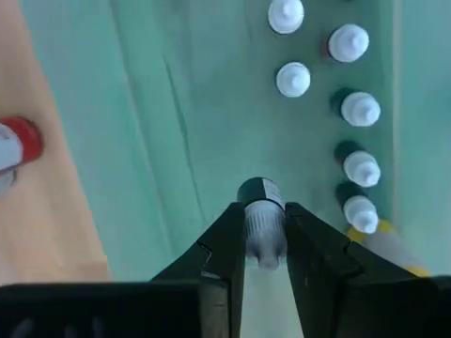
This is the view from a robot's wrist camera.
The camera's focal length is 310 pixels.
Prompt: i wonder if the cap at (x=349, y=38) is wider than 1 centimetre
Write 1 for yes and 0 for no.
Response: 1

